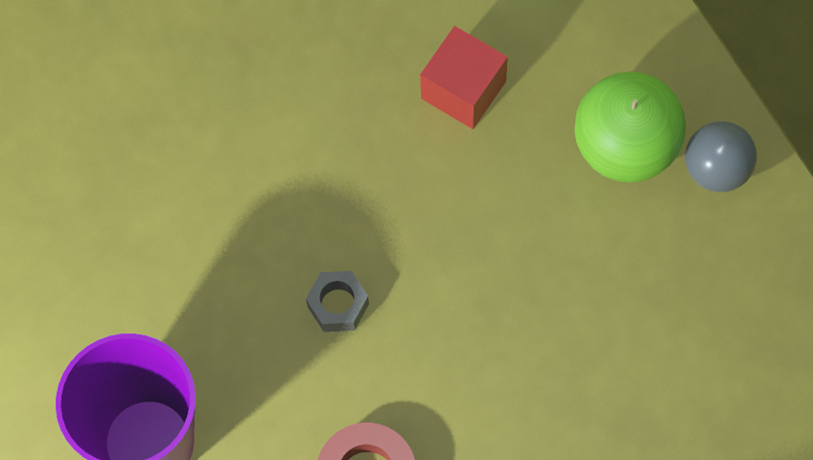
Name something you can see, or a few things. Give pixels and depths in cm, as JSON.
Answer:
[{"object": "nut", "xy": [334, 284], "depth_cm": 133.6}, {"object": "cube", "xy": [463, 77], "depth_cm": 134.9}]

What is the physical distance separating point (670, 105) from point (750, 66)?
31.86 inches

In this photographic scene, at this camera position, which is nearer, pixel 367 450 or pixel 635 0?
pixel 367 450

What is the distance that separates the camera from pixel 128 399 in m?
1.312

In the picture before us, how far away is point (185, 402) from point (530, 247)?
23.2cm

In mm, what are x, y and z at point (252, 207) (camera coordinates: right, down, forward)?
(-94, -14, 1365)

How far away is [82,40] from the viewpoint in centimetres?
140.4

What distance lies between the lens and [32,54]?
1.402 metres

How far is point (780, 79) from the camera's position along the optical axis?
2106mm

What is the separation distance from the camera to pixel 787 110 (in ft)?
6.875

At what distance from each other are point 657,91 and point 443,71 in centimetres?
12.9

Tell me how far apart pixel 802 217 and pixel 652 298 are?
0.106 meters

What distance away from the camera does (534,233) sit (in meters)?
1.356

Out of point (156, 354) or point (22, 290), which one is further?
point (22, 290)

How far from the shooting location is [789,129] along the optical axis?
2089 millimetres

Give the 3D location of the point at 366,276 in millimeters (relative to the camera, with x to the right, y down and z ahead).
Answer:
(-24, 28, 1349)

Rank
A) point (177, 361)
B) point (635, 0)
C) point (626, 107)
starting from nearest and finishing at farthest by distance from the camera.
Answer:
point (177, 361)
point (626, 107)
point (635, 0)

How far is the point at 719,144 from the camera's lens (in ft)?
4.352
